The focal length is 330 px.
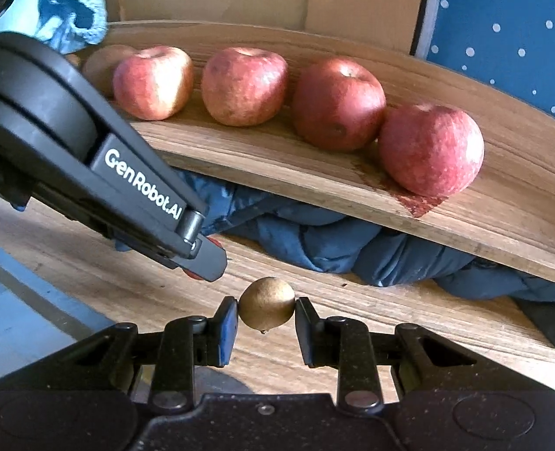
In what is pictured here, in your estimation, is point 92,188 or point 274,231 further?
point 274,231

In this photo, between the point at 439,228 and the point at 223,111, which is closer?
the point at 439,228

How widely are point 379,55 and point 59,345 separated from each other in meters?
0.303

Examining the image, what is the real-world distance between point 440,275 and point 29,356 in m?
0.284

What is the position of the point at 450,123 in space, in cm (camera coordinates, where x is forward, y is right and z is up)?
(16.2, 9.9, 5.8)

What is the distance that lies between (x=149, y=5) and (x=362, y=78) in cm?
23.2

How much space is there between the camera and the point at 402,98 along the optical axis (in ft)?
0.760

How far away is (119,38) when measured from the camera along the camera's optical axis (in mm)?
263

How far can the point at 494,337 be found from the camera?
0.196 meters

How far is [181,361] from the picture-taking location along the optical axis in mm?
70

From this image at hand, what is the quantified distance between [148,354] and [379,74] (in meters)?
0.241

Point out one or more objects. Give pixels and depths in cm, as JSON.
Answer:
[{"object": "round brown fruit", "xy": [266, 304], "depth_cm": 13.8}]

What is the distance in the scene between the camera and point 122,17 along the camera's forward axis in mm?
270

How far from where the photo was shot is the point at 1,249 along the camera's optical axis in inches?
7.33

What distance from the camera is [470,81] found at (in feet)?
0.668

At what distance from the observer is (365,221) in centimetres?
21.4

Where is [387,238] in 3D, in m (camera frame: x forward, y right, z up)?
(0.212, 0.074, -0.009)

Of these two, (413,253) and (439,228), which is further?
(413,253)
